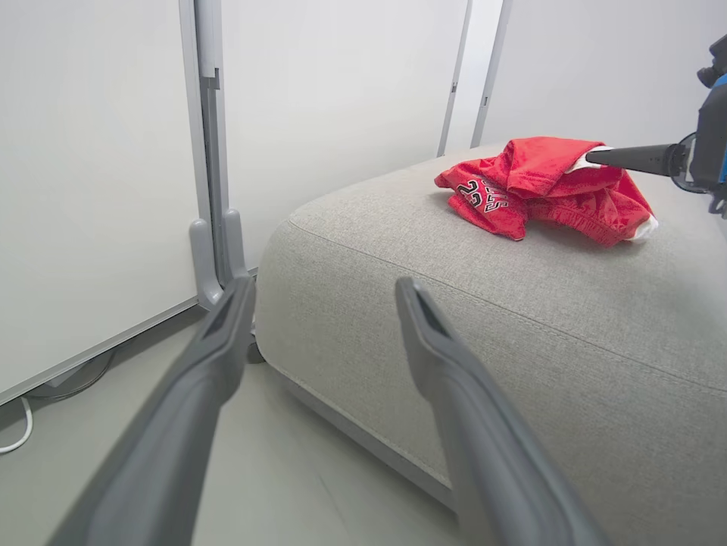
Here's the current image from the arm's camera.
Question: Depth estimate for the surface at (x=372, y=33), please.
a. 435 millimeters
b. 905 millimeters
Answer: b

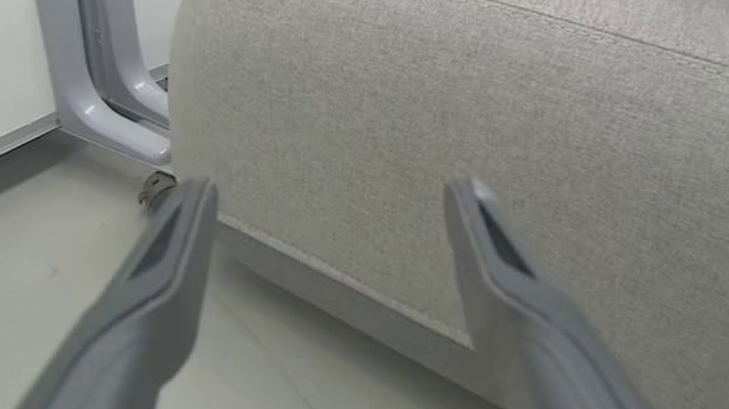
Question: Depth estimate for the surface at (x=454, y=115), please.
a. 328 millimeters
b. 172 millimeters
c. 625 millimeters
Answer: a

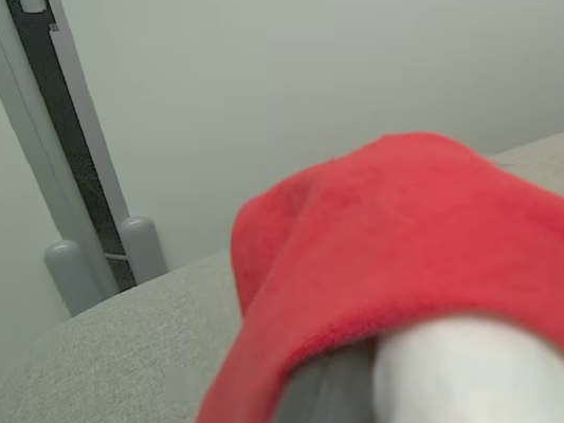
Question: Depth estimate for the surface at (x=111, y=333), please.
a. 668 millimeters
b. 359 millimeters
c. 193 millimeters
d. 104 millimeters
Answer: b

